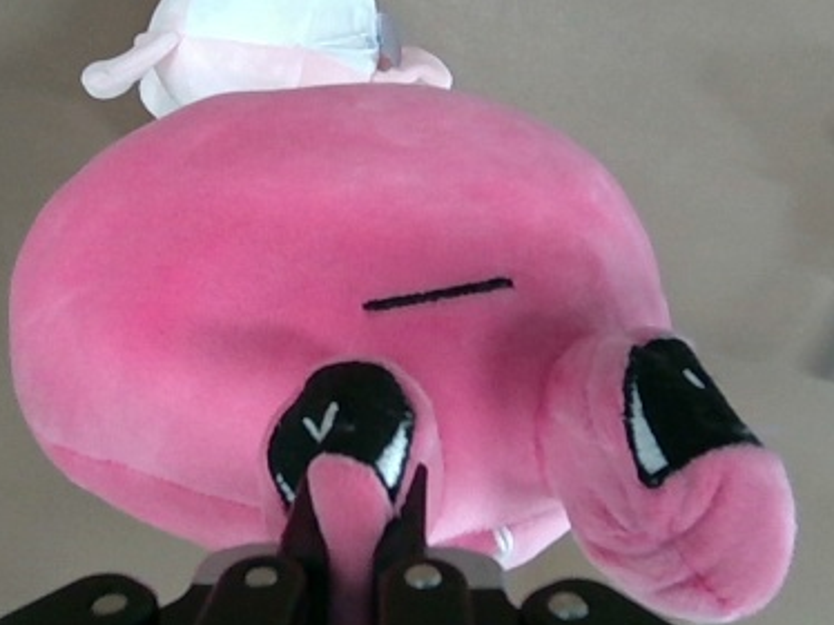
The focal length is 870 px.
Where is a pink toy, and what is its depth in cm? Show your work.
Location: (337, 289)
Edge pixels: (171, 531), (651, 251)
Apparent size = sqrt((651 - 171)^2 + (531 - 251)^2) = 556 px
Actual size: about 12.6 cm
Distance from the camera = focal length * actual size / apparent size = 870 * 12.6 / 556 = 19.7 cm
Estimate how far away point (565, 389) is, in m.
0.182
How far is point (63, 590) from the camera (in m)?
0.114
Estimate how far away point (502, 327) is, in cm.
19.3
